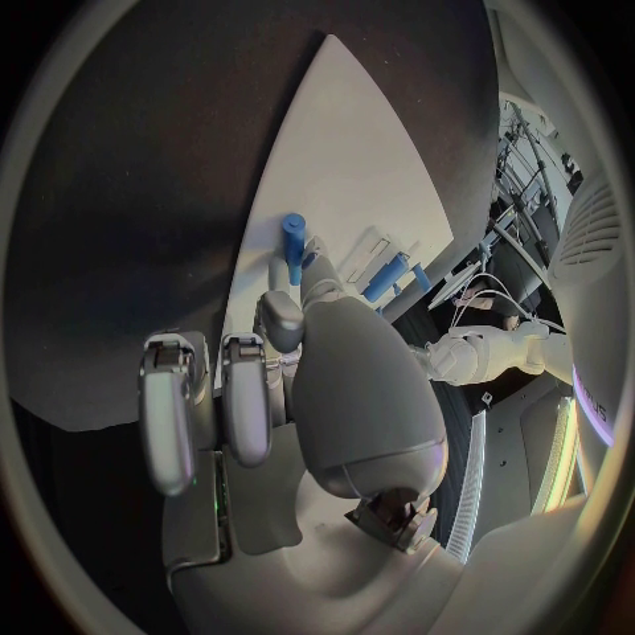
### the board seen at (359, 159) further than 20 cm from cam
No.

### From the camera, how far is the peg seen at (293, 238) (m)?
Looks like 0.110 m.

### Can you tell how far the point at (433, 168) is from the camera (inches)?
4.9 in or so.

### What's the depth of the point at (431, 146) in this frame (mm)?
Looks like 104 mm.

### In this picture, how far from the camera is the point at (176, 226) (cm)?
Depth: 7.7 cm.

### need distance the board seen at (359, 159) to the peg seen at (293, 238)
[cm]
~6.1 cm

